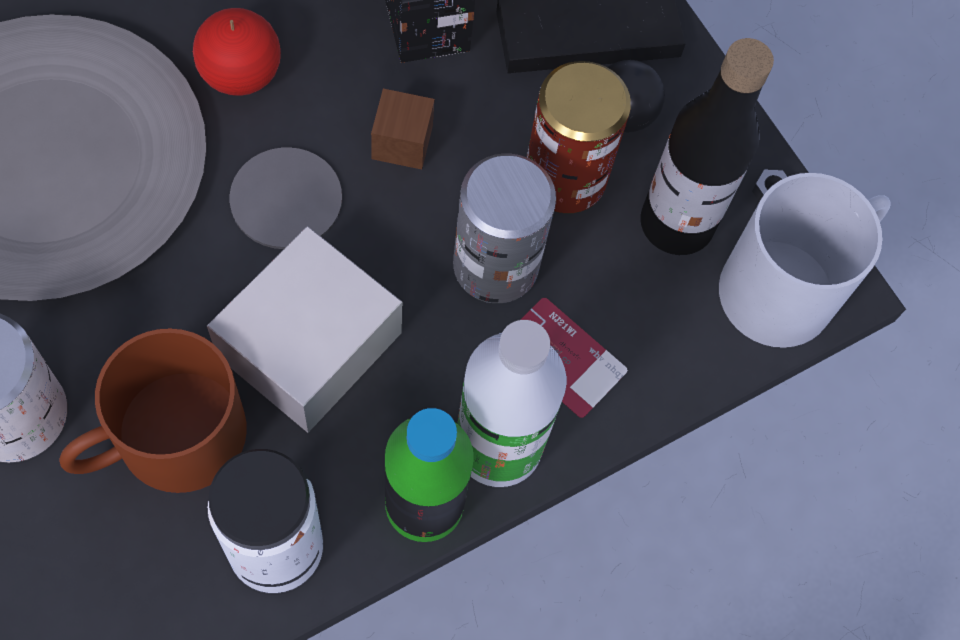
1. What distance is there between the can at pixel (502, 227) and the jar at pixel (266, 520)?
256 millimeters.
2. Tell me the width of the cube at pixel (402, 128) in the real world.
44 millimeters.
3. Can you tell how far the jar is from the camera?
822 millimeters.
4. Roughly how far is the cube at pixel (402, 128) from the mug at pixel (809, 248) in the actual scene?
329 millimeters.
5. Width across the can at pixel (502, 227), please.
63 millimeters.
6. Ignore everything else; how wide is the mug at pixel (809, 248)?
86 millimeters.
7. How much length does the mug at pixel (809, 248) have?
138 millimeters.
